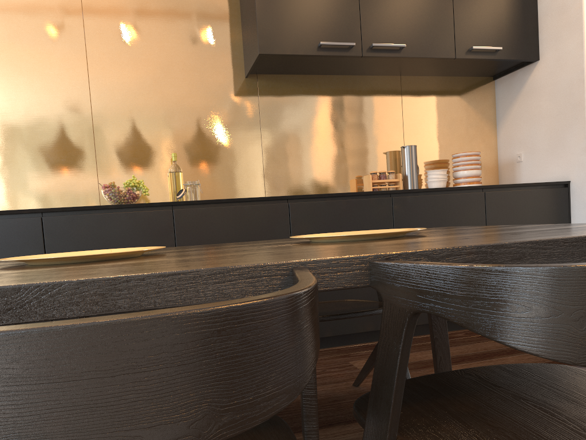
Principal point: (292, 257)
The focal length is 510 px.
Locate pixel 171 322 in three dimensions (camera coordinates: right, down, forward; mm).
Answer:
(-89, 48, 373)

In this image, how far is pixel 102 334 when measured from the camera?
0.36 metres

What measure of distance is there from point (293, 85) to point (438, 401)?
3.01 m

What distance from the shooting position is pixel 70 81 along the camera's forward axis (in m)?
3.13

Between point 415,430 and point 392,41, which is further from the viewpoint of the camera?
point 392,41

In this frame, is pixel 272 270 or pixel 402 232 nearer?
pixel 272 270

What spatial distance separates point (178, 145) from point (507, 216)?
84.9 inches

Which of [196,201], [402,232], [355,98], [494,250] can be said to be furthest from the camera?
[355,98]

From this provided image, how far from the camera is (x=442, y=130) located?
3814 mm

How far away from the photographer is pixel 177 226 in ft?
8.71

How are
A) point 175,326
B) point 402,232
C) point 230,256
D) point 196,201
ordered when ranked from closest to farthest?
point 175,326, point 230,256, point 402,232, point 196,201

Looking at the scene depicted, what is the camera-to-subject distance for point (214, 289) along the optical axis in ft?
2.17

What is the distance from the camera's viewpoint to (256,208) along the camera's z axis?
276cm

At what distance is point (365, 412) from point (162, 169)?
2.77 metres

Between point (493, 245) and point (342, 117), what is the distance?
3.00m

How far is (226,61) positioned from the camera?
3373 millimetres

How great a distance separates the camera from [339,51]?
121 inches

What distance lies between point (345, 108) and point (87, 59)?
1.73 metres

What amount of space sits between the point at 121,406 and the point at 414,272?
0.40m

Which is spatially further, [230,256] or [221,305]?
[230,256]

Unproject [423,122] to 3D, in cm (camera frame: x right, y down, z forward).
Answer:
(97, -101, 377)

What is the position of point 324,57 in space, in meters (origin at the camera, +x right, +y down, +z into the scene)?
(0.19, -1.22, 3.08)

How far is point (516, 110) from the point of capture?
12.2ft
